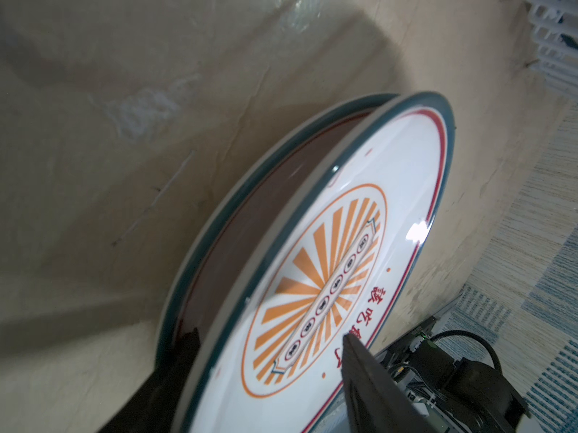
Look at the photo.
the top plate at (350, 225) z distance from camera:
0.13 m.
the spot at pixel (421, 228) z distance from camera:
0.19 m.
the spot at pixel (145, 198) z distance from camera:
0.08 m.
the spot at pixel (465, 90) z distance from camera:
0.19 m.
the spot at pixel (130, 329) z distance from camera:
0.09 m.
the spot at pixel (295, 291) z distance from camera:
0.12 m.
